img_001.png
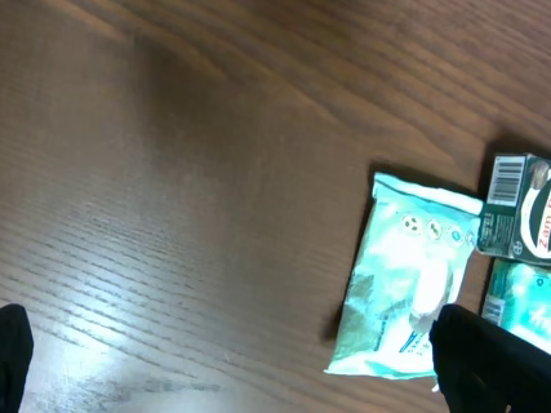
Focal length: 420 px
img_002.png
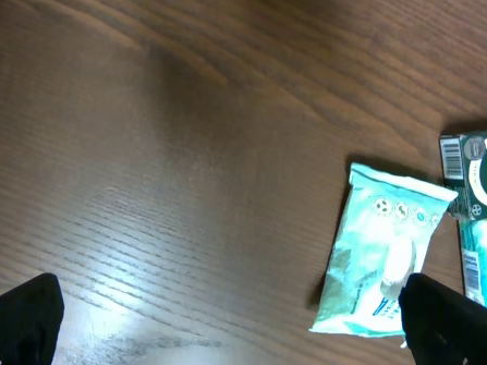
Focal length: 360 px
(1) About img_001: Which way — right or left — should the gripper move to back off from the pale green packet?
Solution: left
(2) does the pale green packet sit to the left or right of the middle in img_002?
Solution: right
